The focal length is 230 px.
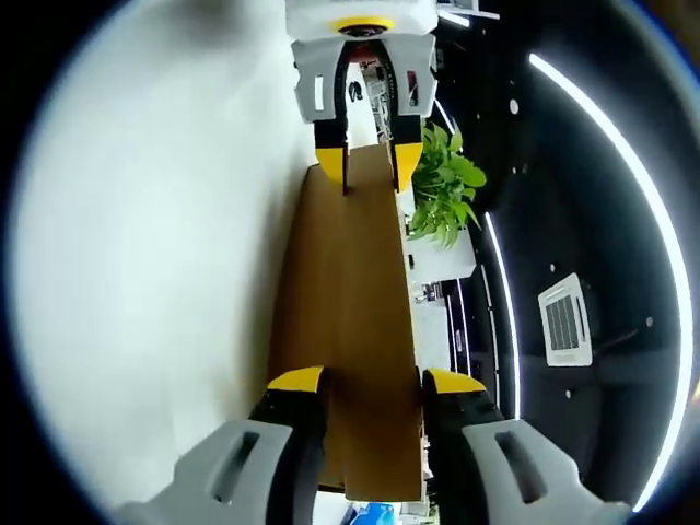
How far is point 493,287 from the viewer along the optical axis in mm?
3916

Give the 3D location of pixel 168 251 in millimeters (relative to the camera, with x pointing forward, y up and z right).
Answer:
(76, 7, -88)

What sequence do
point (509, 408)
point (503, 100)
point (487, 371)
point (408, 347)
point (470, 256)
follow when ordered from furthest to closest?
1. point (470, 256)
2. point (487, 371)
3. point (509, 408)
4. point (503, 100)
5. point (408, 347)

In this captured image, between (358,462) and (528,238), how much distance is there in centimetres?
336.7

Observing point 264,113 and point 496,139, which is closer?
point 264,113

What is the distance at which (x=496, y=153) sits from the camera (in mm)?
3021

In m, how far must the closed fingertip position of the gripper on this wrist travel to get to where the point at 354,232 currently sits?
0.092

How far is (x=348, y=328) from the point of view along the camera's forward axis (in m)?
0.128

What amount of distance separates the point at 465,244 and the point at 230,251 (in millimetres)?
5594

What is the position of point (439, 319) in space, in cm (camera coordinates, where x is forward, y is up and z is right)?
(111.0, -27.3, 37.6)

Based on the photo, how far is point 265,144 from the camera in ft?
0.523

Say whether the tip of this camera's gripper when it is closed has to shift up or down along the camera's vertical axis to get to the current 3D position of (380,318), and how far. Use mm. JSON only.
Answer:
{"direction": "up", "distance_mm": 26}

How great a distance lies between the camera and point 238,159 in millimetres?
128

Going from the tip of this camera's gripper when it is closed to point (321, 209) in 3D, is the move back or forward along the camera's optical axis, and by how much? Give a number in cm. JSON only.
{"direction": "forward", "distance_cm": 6.7}

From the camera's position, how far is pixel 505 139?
8.630 ft

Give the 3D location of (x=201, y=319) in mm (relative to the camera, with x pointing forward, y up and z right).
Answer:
(91, -27, -81)

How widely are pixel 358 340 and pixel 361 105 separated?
0.984 metres

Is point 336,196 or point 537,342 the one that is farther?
point 537,342

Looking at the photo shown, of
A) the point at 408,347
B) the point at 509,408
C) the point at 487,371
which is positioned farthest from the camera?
the point at 487,371

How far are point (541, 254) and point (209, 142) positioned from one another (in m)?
3.187

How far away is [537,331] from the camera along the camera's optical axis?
2351 mm

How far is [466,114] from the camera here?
140.22 inches

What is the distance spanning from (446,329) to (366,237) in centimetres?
108.0

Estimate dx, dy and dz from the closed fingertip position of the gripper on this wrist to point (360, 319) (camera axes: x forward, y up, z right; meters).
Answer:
(0.001, 0.025, -0.014)

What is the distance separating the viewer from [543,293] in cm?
207.6

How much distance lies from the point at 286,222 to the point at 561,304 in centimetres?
260.3

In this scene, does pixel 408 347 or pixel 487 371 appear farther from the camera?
pixel 487 371
